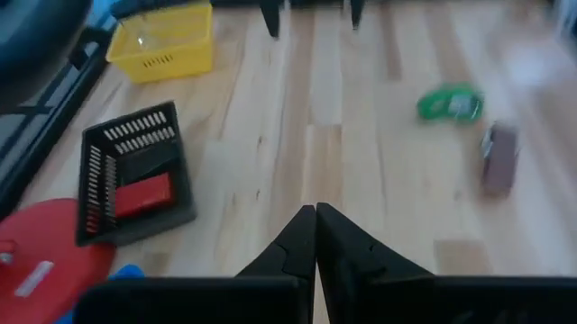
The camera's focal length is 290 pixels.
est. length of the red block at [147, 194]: 6 cm
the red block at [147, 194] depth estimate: 33 cm
